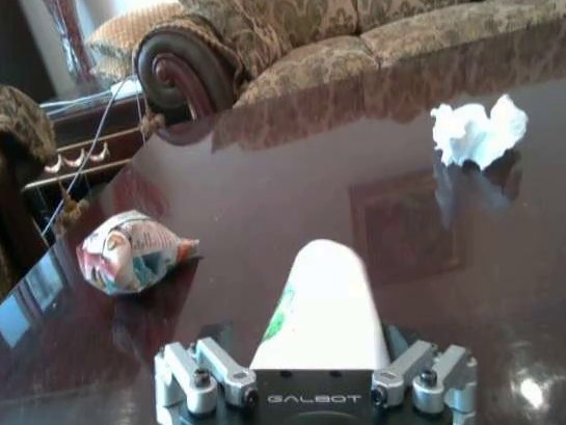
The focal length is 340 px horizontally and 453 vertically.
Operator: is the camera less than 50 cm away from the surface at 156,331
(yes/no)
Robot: yes
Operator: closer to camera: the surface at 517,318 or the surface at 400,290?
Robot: surface at 517,318
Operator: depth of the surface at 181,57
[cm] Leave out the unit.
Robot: 117.0
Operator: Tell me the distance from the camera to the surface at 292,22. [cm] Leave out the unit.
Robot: 160.2
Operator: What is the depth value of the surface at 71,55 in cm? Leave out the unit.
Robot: 192.5
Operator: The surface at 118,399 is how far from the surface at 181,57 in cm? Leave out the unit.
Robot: 107.9
